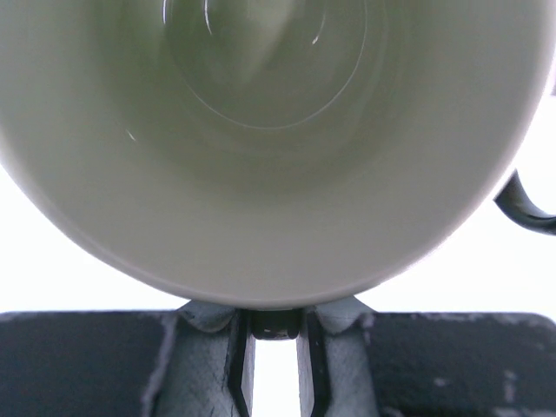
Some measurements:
- pixel column 7, row 212 z distance from camera: 15.6 cm
- pixel column 36, row 38 distance to camera: 8.0 cm
- measured depth of pixel column 198, row 114: 13.0 cm
- farther from viewpoint pixel column 72, row 284 vs pixel column 141, row 77: Pixel column 72, row 284
- pixel column 393, row 211 depth estimate: 8.5 cm
- distance from camera to pixel column 21, row 168: 6.8 cm
- pixel column 393, row 211 distance from pixel column 72, row 284: 17.1 cm
